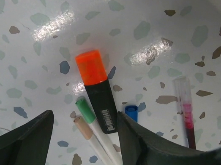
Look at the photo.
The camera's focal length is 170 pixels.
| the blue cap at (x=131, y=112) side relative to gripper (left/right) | right |
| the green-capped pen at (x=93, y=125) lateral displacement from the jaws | right 0.7 cm |
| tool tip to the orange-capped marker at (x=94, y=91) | 3.7 cm |
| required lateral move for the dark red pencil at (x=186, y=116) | right |
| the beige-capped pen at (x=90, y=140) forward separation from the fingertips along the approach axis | 1.0 cm |
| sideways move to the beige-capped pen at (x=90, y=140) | right 0.4 cm |
